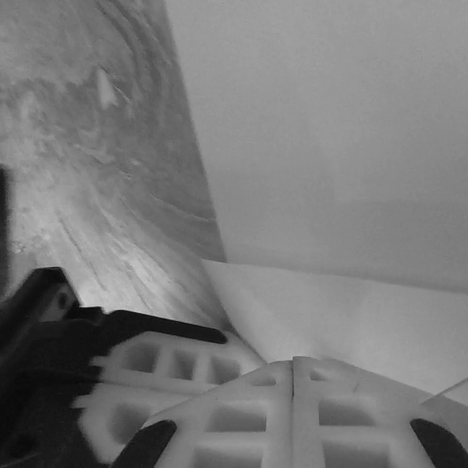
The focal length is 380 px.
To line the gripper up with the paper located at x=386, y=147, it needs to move 1.8 cm to the right.
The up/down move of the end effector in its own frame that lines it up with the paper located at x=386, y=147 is 5.6 cm up.
